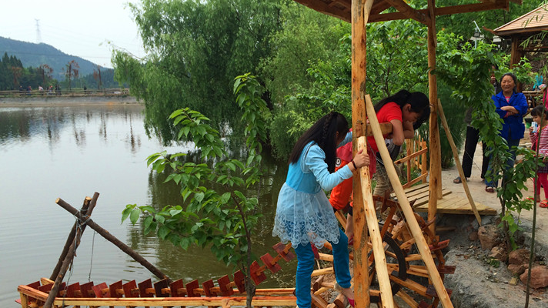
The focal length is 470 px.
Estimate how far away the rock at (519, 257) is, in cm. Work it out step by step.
Endpoints: (508, 256), (529, 256)
Physical size ≈ 25.6 cm
Size in pixels = 529 − 508 = 21 px
Depth = focal length × physical size ÷ size in pixels = 470 × 25.6 ÷ 21 = 573.0 cm
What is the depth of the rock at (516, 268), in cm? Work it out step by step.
Endpoints: (507, 268), (528, 267)
Physical size ≈ 24.4 cm
Size in pixels = √((528 − 507)² + (268 − 267)²) = 21 px
Depth = focal length × physical size ÷ size in pixels = 470 × 24.4 ÷ 21 = 546.1 cm
